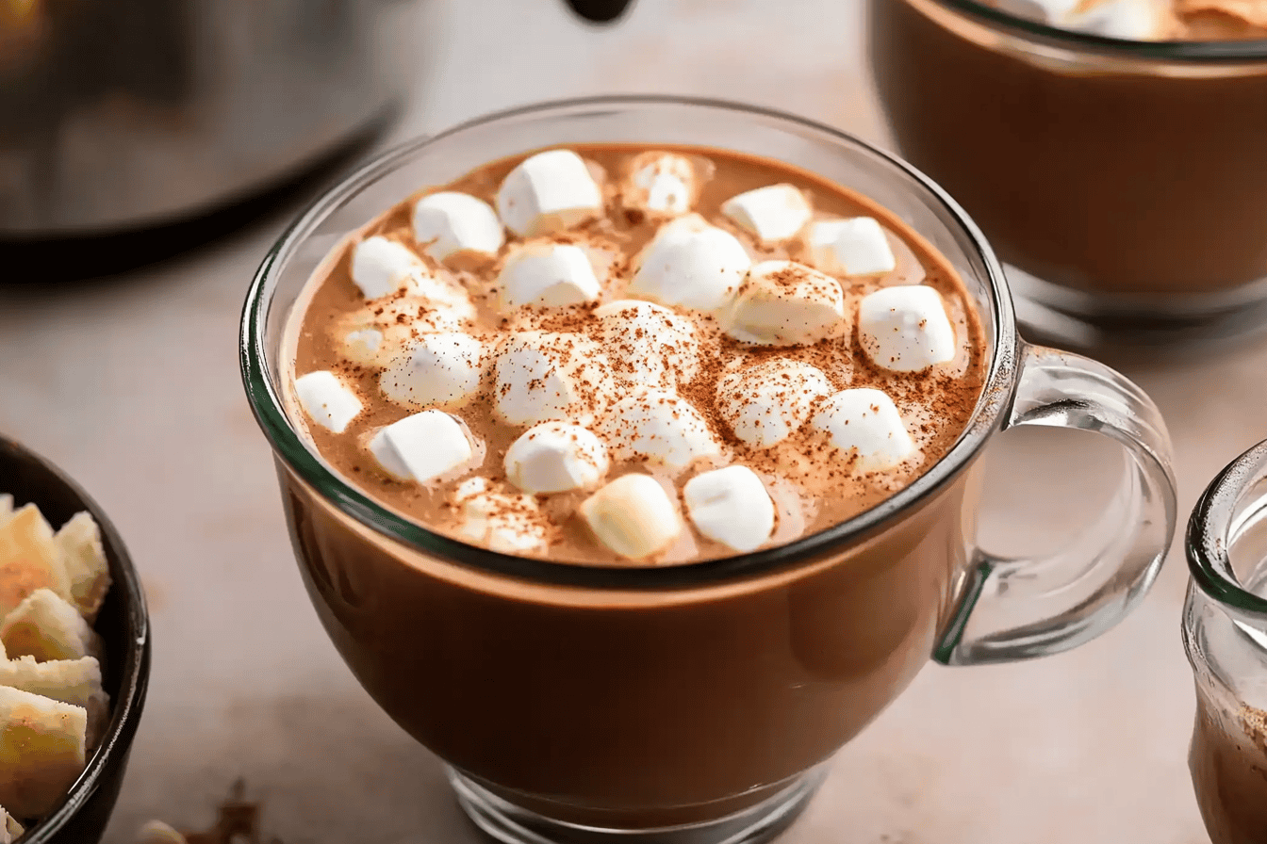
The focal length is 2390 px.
Can u tell how long the hot chocolate located at [633, 353] is
~9.9 centimeters
How long does the glass cup rim located at [607, 575] measure from end to end?
~10.1 centimeters
Which has the larger depth value, the hot chocolate located at [633, 353] or the glass cup rim located at [607, 575]?
the hot chocolate
